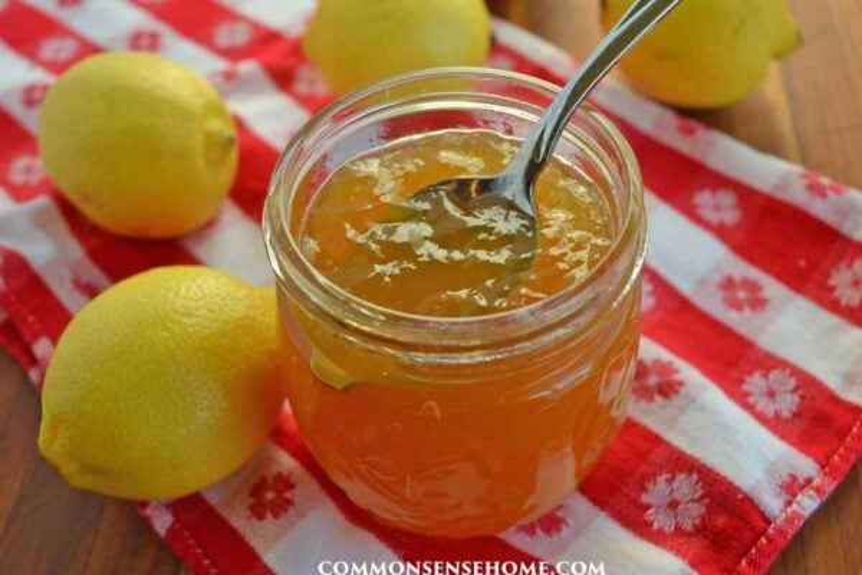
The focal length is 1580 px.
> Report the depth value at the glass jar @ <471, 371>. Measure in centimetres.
I'd say 34.1 centimetres.
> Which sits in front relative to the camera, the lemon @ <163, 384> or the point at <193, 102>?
It looks like the lemon @ <163, 384> is nearer.
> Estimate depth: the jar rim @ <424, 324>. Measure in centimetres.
Looks like 33.5 centimetres.
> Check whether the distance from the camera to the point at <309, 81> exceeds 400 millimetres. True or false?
true
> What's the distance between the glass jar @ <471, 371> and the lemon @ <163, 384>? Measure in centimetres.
My estimate is 8.3 centimetres.
